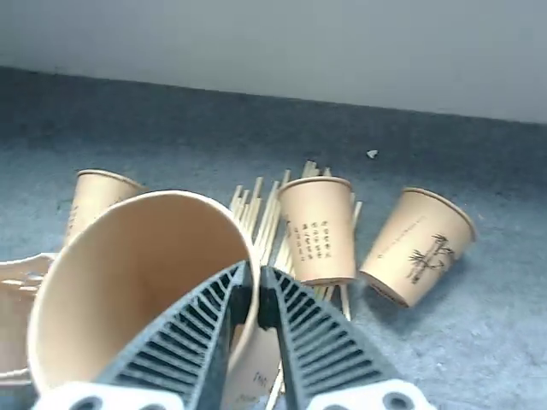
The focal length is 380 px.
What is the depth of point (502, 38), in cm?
37.0
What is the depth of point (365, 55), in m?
0.428
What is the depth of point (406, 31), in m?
0.391
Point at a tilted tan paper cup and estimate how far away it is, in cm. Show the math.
Position in the image: (419, 246)
Endpoints: (381, 229), (450, 267)
Apparent size = sqrt((450 - 381)^2 + (267 - 229)^2) = 79 px
Physical size ≈ 6.4 cm
Distance = focal length * physical size / apparent size = 380 * 6.4 / 79 = 30.8 cm
